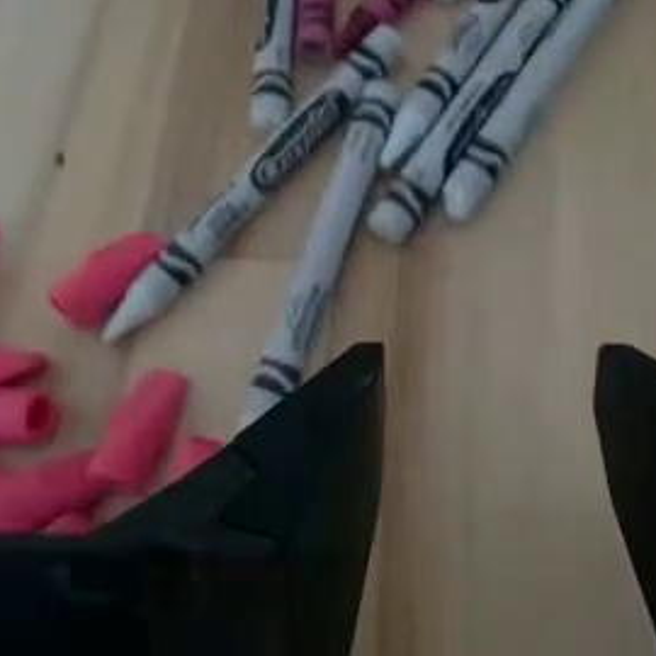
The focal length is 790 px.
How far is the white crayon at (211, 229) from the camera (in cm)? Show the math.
Real size ~ 9.2 cm
Opposite edges: (105, 341), (398, 36)
Size in the image = sqrt((398 - 105)**2 + (341 - 36)**2) = 423 px
Depth = focal length * real size / size in the image = 790 * 9.2 / 423 = 17.2 cm
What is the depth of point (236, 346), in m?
0.162
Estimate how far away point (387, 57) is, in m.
0.181
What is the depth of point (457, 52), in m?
0.175
